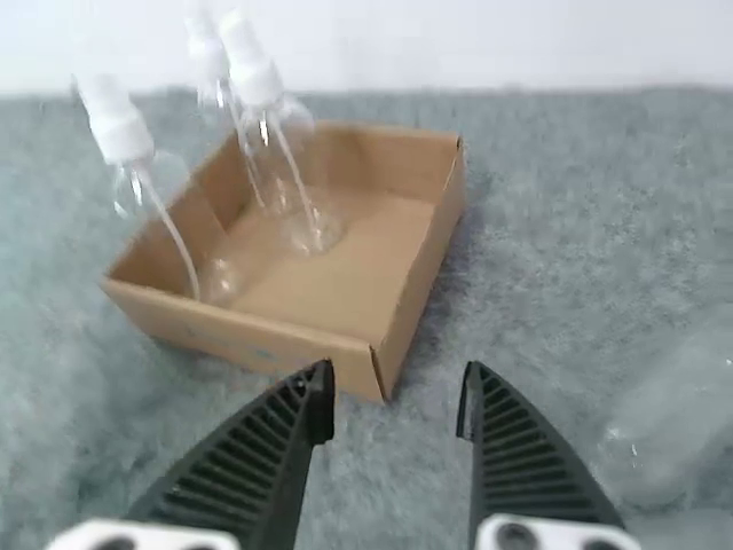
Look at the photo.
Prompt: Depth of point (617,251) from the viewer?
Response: Point (617,251) lies at roughly 0.317 meters from the camera.

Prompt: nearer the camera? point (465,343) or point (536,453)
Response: In this photo, of point (465,343) and point (536,453), the one closer to the camera is point (536,453).

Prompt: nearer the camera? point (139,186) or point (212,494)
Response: When point (139,186) and point (212,494) are compared by distance to the camera, the closer is point (212,494).

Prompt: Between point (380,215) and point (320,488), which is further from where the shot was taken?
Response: Of point (320,488) and point (380,215), the one farther from the camera is point (380,215).

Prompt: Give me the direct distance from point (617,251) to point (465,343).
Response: The segment joining point (617,251) and point (465,343) has a length of 0.114 meters.

